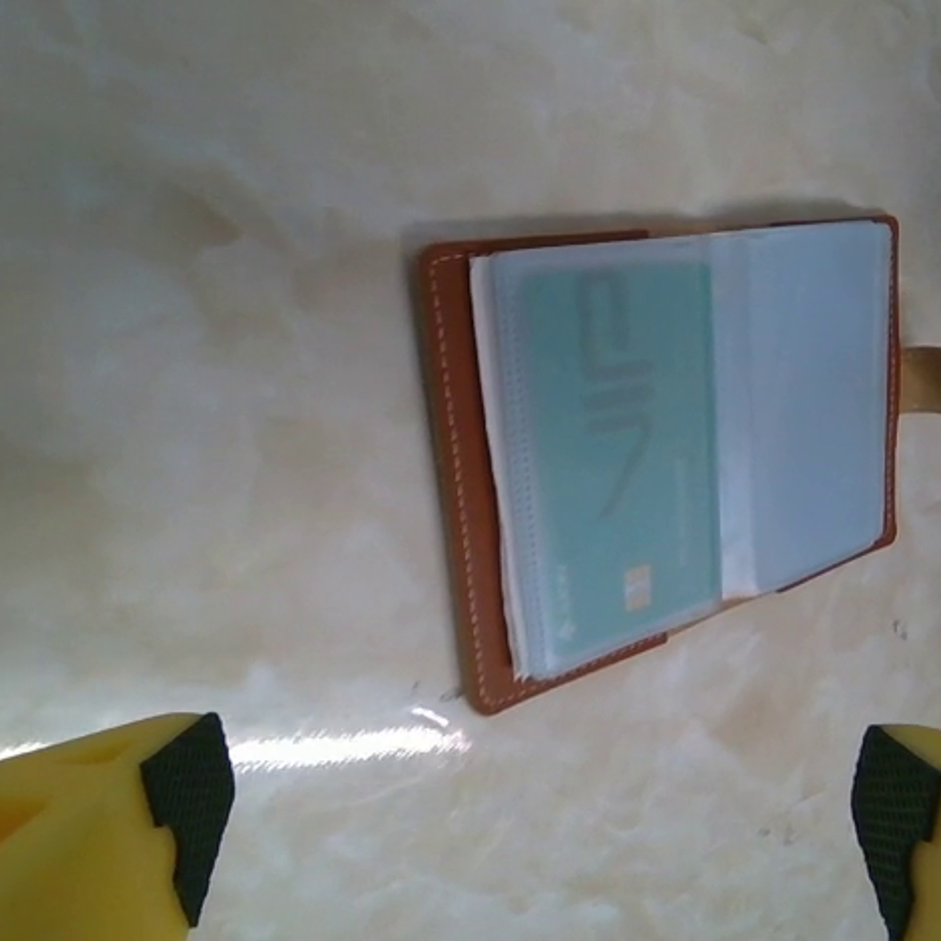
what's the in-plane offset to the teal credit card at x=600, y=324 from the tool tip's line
right: 12 mm / up: 25 mm
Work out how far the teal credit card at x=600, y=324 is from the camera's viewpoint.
173 mm
